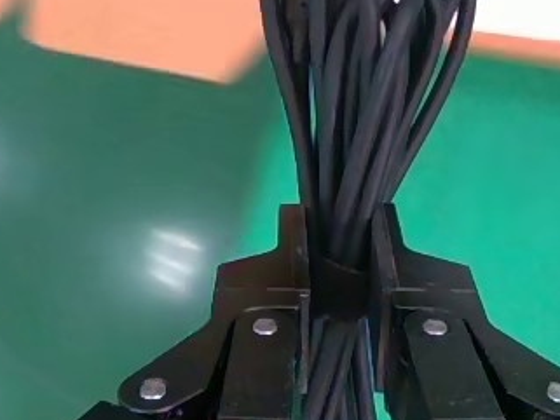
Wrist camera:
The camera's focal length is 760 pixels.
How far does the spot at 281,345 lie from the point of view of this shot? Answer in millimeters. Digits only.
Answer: 117
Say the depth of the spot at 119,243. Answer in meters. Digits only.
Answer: 0.472
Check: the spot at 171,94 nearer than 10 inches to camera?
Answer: no
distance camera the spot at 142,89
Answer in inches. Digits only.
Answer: 17.9
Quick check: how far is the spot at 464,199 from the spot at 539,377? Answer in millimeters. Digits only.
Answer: 260
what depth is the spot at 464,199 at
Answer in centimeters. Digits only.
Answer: 36.2
